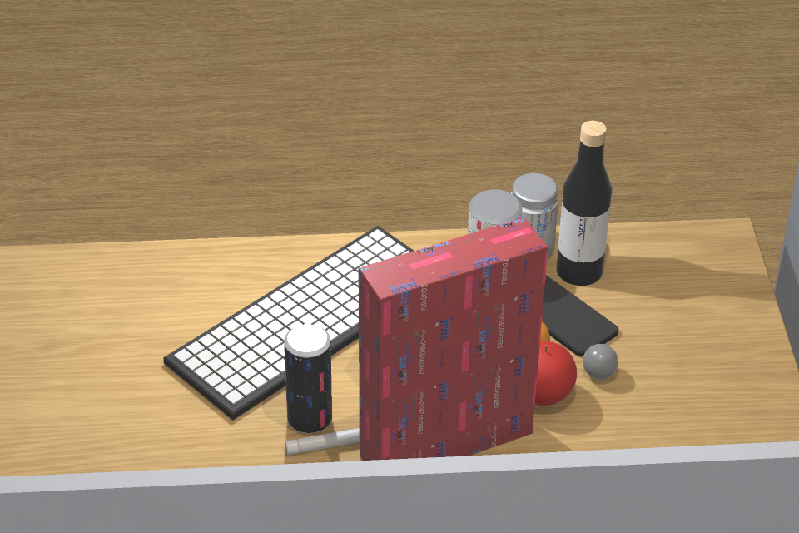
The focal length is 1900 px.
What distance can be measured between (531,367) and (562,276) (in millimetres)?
300

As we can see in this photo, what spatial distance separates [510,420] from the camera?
2200 millimetres

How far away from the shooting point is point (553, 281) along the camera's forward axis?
7.939ft

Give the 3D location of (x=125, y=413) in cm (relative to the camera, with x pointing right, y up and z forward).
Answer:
(-32.5, -17.4, 225.2)

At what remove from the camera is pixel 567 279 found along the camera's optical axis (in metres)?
2.426

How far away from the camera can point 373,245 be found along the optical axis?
8.051 ft

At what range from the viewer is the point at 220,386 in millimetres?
2263

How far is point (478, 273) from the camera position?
2.015 m

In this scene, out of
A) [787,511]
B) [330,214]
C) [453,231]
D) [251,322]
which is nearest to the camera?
[787,511]

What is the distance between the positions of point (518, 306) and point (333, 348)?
12.84 inches

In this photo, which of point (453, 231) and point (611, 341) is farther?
point (453, 231)

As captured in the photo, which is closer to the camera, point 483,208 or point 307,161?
point 483,208

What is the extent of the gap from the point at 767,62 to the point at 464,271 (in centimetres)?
217.7

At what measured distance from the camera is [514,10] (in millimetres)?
4150

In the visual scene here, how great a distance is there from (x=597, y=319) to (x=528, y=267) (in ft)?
1.137

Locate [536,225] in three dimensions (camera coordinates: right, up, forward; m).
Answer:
(0.173, 0.052, 2.407)

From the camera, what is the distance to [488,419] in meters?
2.180
